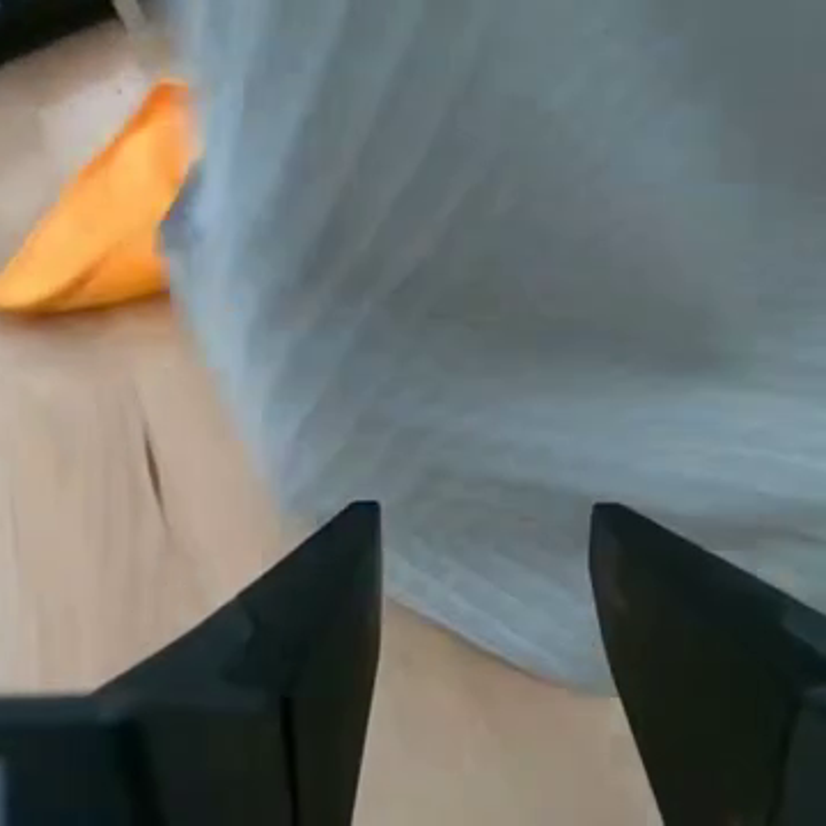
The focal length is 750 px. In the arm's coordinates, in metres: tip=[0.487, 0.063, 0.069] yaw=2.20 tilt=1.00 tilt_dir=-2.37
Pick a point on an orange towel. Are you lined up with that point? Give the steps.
Orange towel: pixel (88, 262)
Spot straight below the gripper: (549, 691)
Error right in the picture ≈ -0.142 m
Error up in the picture ≈ 0.143 m
Picture right, in the arm's axes = (cos(yaw), sin(yaw)) = (cos(2.20), sin(2.20)) = (-0.589, 0.808)
Picture up, in the arm's axes = (-sin(yaw), cos(yaw)) = (-0.808, -0.589)
Move = error right · picture right + error up · picture up = -0.142 · (-0.589, 0.808) + 0.143 · (-0.808, -0.589) = (-0.032, -0.199) m
Target = tip + move = (0.487, 0.063) + (-0.032, -0.199) = (0.455, -0.136) m
Length of the move = √((-0.032)² + (-0.199)²) = 0.202 m
Lined up (within 0.02 m)? 0.202 ≥ 0.02, so no
